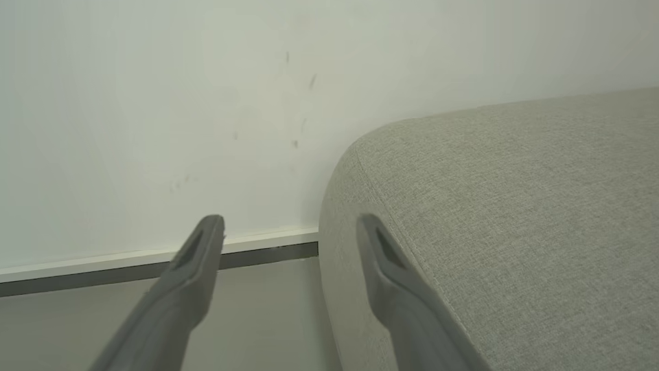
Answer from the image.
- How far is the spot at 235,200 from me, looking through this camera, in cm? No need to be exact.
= 54
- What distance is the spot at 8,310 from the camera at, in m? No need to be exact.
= 0.52
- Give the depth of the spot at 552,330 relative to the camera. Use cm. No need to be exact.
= 16
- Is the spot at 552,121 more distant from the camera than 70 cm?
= no
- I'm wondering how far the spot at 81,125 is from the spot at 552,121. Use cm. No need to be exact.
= 56
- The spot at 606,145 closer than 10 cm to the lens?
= no
